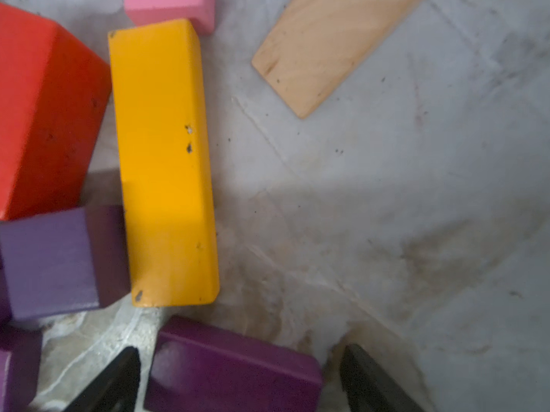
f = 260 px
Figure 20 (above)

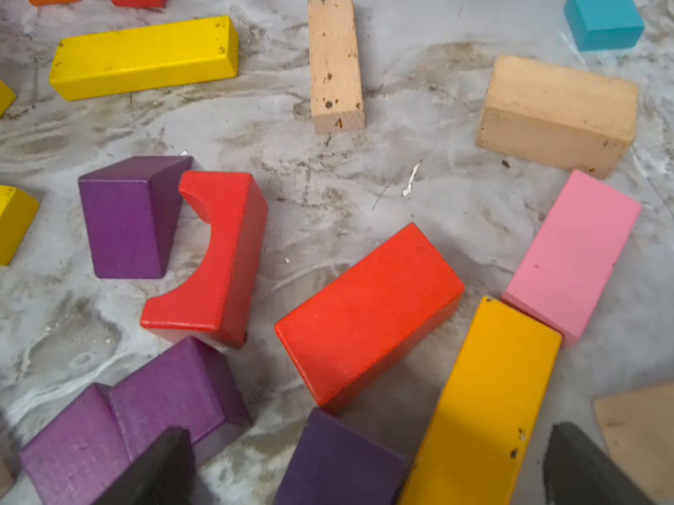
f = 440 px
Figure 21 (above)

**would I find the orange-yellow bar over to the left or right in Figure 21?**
right

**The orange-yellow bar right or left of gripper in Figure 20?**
left

